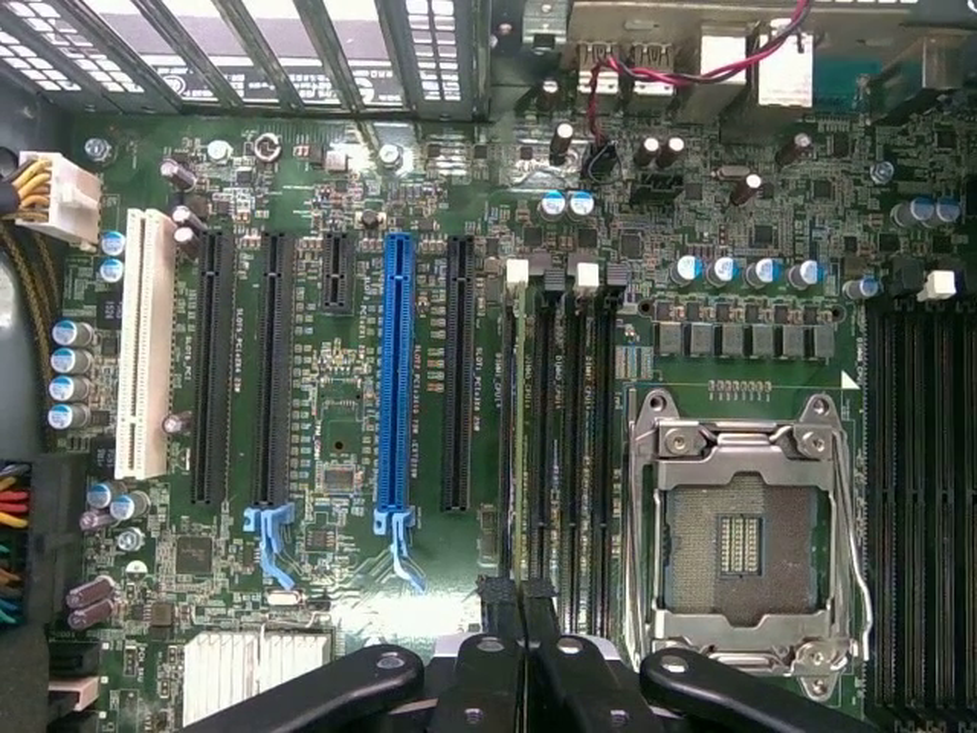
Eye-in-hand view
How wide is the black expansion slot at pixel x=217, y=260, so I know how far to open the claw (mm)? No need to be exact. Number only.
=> 12
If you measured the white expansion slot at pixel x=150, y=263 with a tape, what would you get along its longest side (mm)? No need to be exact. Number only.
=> 85
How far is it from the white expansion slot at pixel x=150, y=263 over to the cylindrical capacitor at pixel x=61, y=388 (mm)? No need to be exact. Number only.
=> 50
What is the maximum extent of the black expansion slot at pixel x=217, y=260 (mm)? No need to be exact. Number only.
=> 89
